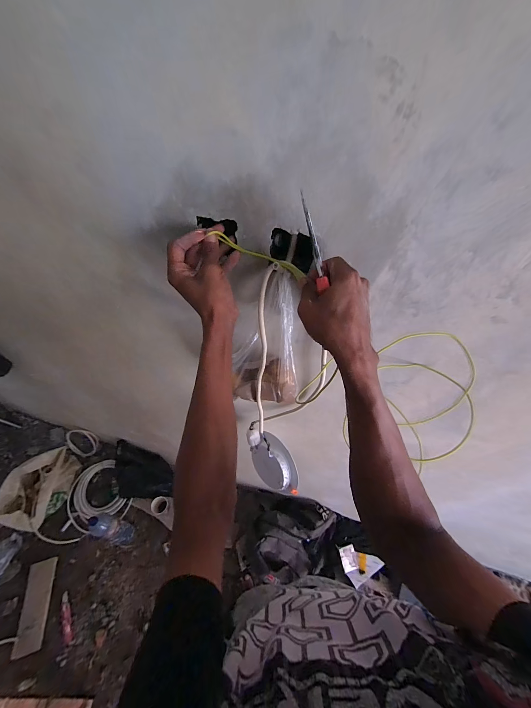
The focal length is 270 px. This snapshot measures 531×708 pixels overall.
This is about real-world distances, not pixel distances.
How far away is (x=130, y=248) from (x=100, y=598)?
1.462 m

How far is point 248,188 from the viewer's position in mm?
311

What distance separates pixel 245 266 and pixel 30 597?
1619mm

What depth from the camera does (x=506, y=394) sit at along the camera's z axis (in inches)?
16.55

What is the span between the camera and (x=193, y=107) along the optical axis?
27.5cm

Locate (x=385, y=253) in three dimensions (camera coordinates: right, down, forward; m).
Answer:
(0.145, -0.121, 0.321)

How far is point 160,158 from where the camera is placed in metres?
0.320

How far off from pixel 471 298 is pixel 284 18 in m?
0.334

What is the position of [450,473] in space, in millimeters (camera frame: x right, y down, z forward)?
(489, 314, 700)

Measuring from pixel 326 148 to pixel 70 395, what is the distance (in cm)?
129.2

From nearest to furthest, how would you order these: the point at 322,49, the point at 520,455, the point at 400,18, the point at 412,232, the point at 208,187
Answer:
the point at 400,18, the point at 322,49, the point at 412,232, the point at 208,187, the point at 520,455

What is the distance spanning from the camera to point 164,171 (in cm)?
32.9

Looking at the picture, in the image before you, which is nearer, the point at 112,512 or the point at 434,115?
the point at 434,115

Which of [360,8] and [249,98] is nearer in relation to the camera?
[360,8]

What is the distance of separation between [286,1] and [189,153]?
15.2cm

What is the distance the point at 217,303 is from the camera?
1.104 feet

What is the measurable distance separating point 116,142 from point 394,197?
0.330m

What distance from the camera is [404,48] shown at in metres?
0.205

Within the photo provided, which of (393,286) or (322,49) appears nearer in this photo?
(322,49)

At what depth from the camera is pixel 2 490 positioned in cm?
116.0

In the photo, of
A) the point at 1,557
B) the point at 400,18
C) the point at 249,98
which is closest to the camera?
the point at 400,18

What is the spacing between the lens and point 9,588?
1134 millimetres

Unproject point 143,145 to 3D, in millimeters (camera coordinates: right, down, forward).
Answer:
(-145, -249, 316)
